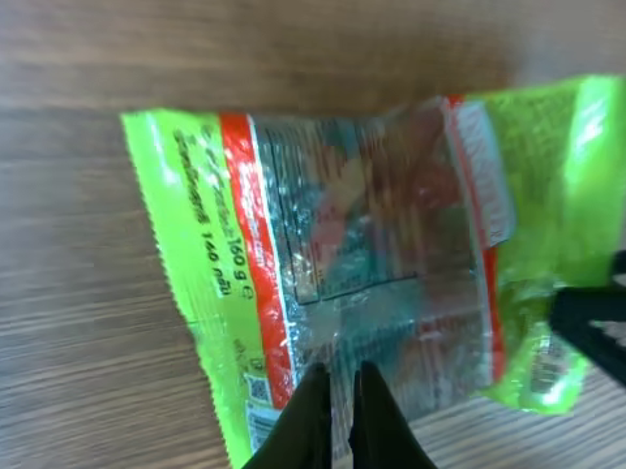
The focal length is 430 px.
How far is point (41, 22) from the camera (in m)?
0.109
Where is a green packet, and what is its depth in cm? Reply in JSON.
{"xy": [374, 239], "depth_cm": 13.9}
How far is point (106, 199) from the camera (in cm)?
12.5
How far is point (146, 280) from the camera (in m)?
0.136
